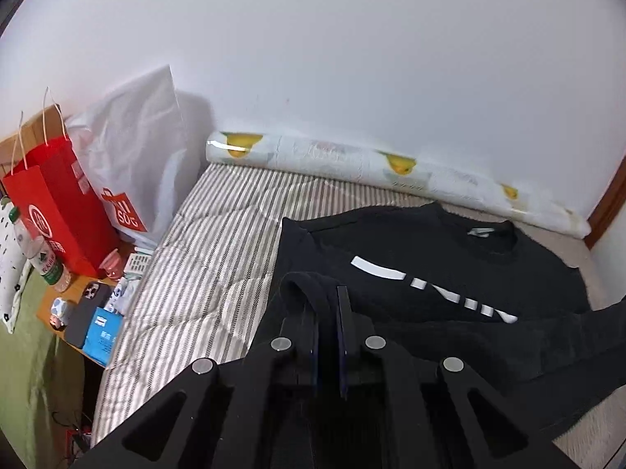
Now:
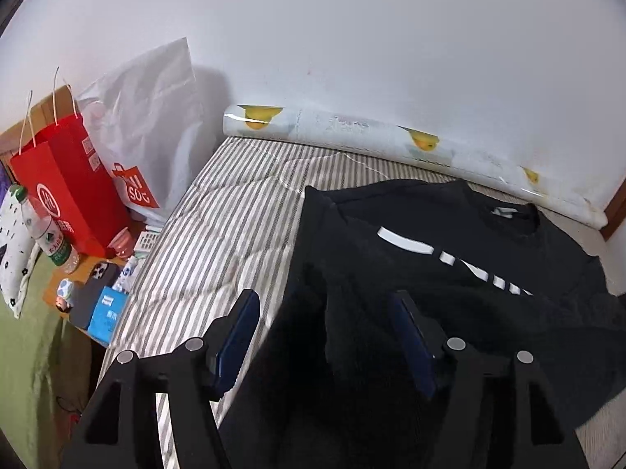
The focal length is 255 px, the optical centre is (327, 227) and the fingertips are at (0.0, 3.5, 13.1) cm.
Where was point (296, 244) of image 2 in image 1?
[274, 274]
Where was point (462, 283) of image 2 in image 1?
[433, 308]
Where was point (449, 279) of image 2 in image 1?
[420, 305]
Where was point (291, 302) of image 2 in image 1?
[269, 328]
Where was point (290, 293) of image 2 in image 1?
[268, 321]
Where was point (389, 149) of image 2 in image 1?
[365, 174]
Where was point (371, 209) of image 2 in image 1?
[346, 237]
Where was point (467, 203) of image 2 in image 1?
[441, 225]
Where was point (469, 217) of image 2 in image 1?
[443, 239]
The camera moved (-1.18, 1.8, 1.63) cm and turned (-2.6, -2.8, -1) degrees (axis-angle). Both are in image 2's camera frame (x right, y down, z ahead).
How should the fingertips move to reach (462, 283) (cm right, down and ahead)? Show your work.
Match in image 1: (433, 308)
Lens distortion: too large to triangulate
Depth ≈ 21.1 cm
Right of the camera ≈ 12.7 cm
Down from the camera ≈ 5.2 cm
From the fingertips = (right, down, depth) − fingertips = (12.7, 5.2, 21.1) − (0.0, 3.5, 13.1) = (12.7, 1.7, 8.0) cm
Is that point where the fingertips would close? no
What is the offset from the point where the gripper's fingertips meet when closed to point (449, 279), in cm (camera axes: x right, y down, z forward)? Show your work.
Match in image 1: (420, 305)
Lens distortion: too large to triangulate
Depth ≈ 21.2 cm
Right of the camera ≈ 11.2 cm
Down from the camera ≈ 4.8 cm
From the fingertips = (right, down, depth) − fingertips = (11.2, 4.8, 21.2) − (0.0, 3.5, 13.1) = (11.2, 1.3, 8.1) cm
Is that point where the fingertips would close? no
